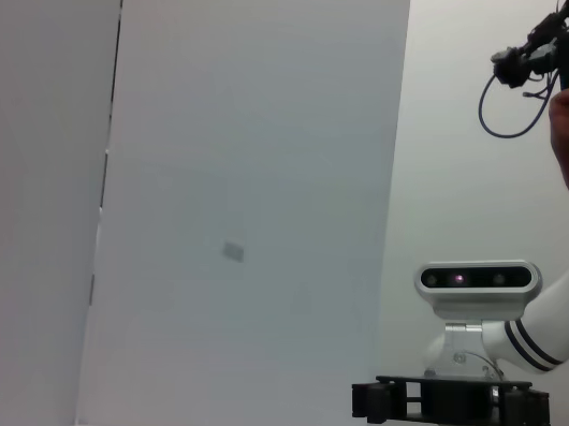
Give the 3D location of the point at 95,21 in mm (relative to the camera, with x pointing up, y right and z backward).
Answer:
(252, -250, -873)

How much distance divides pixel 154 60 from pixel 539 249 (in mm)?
1400

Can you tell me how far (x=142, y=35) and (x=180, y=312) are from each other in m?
0.392

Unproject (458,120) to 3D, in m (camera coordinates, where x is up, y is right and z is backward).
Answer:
(0.277, 0.523, -1.993)

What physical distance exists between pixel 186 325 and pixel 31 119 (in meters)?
0.335

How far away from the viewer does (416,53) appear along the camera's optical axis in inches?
79.73

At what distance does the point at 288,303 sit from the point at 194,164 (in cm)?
23.1

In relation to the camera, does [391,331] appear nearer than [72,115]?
No

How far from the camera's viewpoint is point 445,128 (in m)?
1.996

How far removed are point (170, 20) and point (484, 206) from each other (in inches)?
51.69

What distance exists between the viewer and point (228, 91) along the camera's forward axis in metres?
0.908

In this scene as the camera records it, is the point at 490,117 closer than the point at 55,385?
No

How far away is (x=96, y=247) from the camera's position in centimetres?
91.9

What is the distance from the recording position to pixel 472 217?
1970mm

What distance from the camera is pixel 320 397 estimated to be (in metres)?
0.868

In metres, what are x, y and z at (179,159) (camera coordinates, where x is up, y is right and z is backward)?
(0.075, -0.146, -0.909)

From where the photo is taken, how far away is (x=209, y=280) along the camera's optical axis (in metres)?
0.894

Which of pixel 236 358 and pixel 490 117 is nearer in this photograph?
pixel 236 358

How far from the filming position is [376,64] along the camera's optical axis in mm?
889

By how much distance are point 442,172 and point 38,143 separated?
4.695 feet

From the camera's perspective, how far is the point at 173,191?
908 mm
